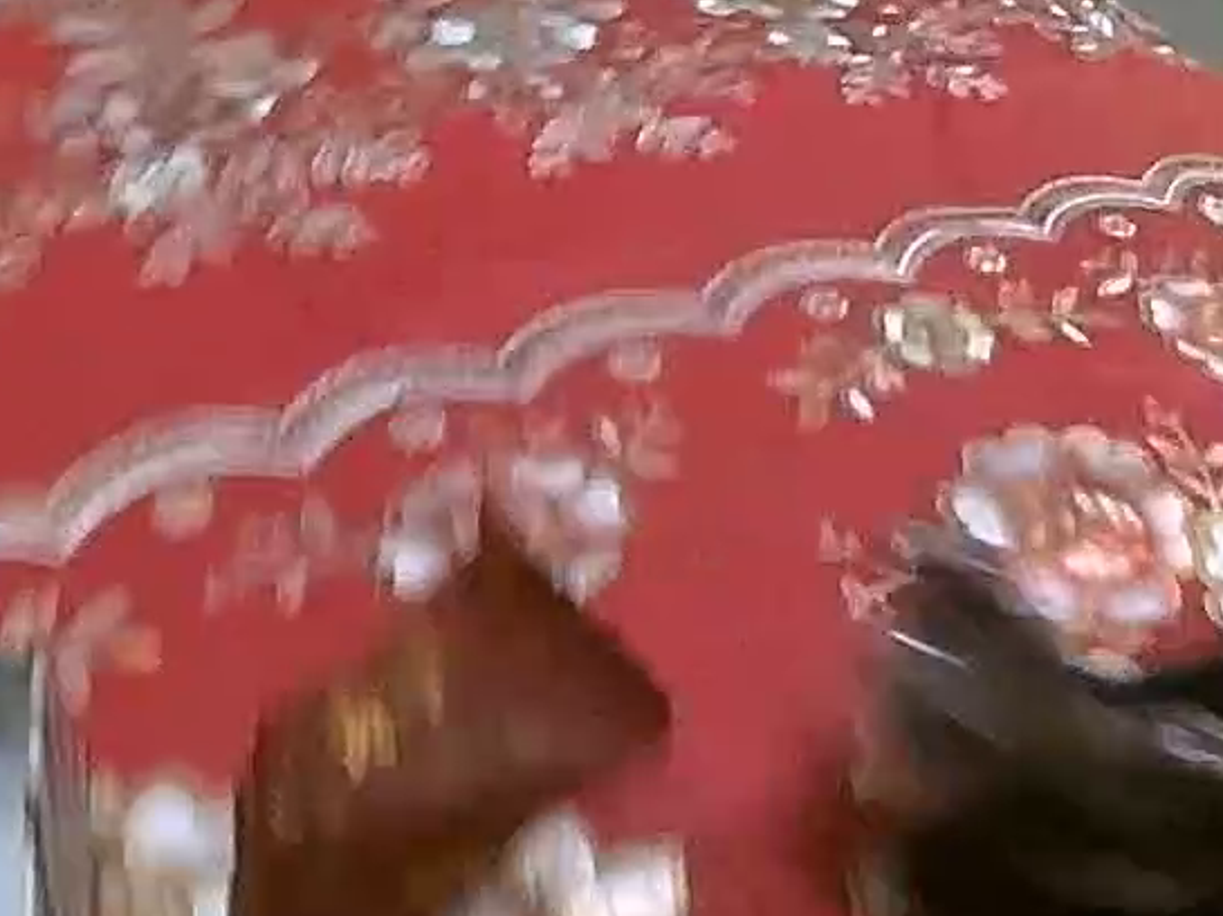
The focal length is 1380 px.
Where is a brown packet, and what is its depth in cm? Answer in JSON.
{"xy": [434, 773], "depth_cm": 18.1}
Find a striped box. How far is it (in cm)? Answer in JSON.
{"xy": [46, 816], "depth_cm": 17.4}
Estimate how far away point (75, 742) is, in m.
0.204
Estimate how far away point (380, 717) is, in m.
0.184
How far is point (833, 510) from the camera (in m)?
0.261
